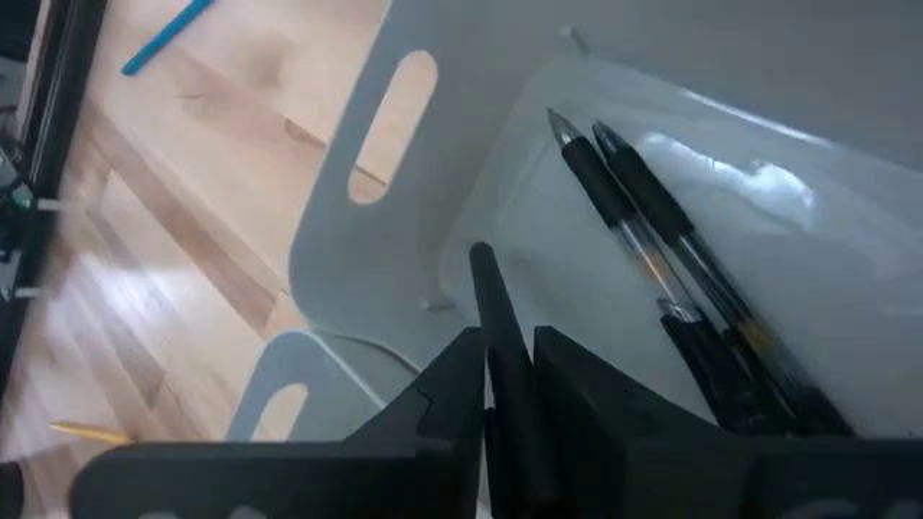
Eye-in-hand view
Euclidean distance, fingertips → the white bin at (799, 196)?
About 4.4 inches
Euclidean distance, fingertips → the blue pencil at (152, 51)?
About 17.3 inches
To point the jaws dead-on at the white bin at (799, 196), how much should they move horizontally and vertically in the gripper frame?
3.8 inches to the right and 0.9 inches up
